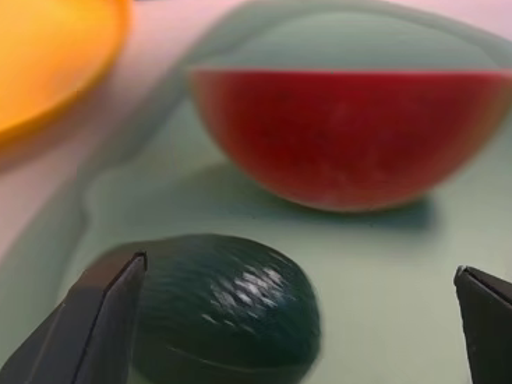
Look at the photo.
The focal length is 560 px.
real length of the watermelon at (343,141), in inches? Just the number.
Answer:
4.4
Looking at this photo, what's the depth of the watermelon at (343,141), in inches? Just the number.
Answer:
8.1
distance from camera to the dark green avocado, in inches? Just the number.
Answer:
6.5
